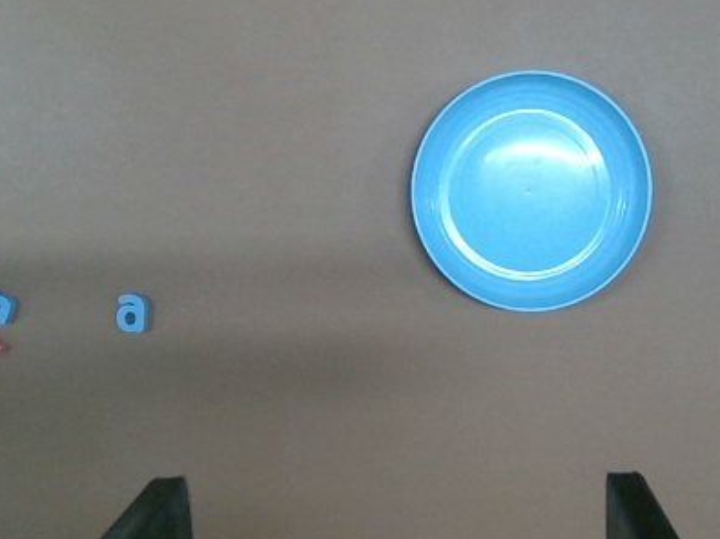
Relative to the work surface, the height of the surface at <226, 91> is 0 in.
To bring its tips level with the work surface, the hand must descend 17 in.
